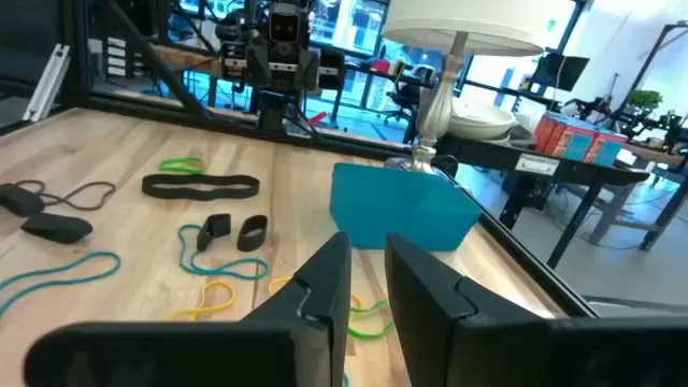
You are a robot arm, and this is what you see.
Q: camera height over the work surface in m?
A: It's 0.232 m up.
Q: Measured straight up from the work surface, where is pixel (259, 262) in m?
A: Its height is 0.000 m.
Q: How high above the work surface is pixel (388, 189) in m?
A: It's 0.032 m up.
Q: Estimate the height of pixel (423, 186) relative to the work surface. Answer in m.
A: Its height is 0.042 m.
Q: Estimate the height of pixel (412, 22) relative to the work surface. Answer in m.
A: It's 0.268 m up.
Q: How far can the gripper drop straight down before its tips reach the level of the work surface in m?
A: The drop is 0.174 m.
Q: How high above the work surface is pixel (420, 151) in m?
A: Its height is 0.069 m.
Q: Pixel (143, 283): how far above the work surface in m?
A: Its height is 0.000 m.
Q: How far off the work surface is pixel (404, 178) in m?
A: It's 0.052 m up.
